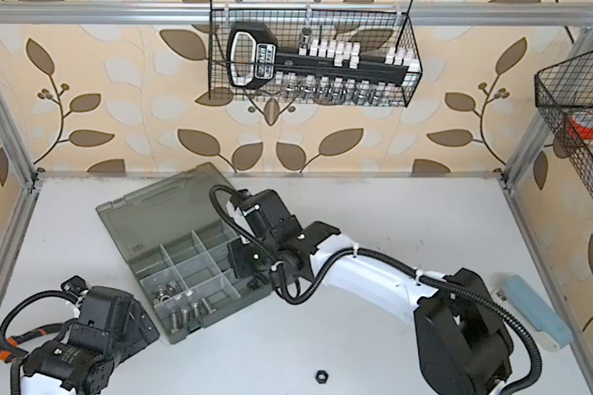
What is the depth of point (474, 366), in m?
0.549
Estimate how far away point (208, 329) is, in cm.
97.4
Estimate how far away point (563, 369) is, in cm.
91.6
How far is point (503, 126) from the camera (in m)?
1.148
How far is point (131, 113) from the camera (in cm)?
112.1
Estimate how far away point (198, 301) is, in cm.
99.2
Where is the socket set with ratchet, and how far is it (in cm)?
(308, 71), 86.1 cm
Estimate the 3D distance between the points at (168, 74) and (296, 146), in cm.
35.3
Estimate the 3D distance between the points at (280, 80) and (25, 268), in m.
0.657
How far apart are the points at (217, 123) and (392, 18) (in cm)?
42.2
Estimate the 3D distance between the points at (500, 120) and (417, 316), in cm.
77.7
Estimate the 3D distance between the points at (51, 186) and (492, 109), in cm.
102.6
